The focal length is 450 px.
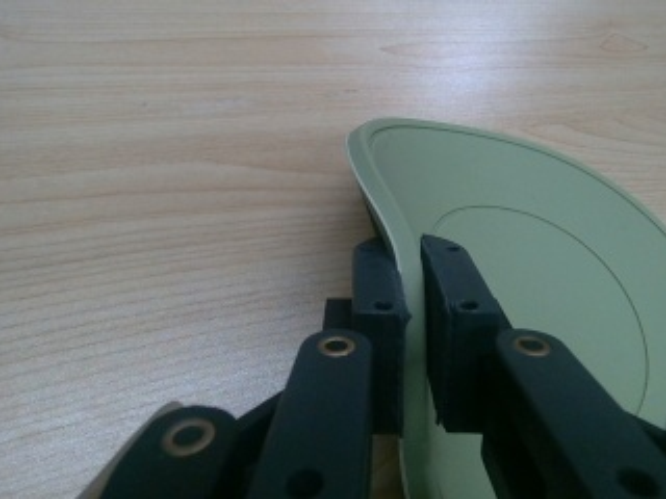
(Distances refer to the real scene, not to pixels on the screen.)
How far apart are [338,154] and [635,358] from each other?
0.411ft

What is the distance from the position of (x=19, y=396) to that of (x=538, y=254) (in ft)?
0.55

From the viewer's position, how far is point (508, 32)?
22.9 cm

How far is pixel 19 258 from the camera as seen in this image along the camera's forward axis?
14.0 centimetres

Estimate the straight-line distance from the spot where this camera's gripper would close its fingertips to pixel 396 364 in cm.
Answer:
3.6

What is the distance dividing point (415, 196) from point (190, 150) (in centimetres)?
8.3

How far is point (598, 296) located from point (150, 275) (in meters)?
0.15

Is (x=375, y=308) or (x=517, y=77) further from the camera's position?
(x=517, y=77)

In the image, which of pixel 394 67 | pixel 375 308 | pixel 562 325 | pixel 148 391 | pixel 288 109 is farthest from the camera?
pixel 394 67

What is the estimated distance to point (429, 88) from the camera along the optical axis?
0.654 ft

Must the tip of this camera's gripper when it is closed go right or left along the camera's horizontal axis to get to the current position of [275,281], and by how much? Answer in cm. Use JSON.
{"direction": "left", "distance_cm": 3.4}

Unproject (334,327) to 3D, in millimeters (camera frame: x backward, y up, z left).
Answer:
(-86, -15, 0)

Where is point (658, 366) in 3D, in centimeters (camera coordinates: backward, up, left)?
(-14.0, -3.8, -10.6)

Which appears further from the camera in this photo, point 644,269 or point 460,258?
point 644,269

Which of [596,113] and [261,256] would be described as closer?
[261,256]

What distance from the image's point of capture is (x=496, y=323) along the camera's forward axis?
3.02 inches

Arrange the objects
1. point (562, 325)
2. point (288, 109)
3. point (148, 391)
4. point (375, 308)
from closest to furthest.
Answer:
point (375, 308), point (148, 391), point (562, 325), point (288, 109)

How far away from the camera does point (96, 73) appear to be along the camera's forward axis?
17.8 cm

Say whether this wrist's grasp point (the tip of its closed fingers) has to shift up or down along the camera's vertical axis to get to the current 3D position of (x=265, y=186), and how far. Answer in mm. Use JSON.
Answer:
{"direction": "up", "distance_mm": 30}

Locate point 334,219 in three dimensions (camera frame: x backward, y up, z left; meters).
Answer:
(-0.160, 0.011, -0.001)

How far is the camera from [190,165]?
0.535 ft

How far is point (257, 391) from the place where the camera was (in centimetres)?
12.9

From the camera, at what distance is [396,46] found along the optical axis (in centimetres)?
21.0

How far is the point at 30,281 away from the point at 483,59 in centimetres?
20.7

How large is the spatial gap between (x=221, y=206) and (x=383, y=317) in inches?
3.73

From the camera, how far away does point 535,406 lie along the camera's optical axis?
59 mm

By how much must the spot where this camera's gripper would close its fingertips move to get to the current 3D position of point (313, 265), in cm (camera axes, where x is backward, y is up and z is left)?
(-3.8, 0.2, 2.2)
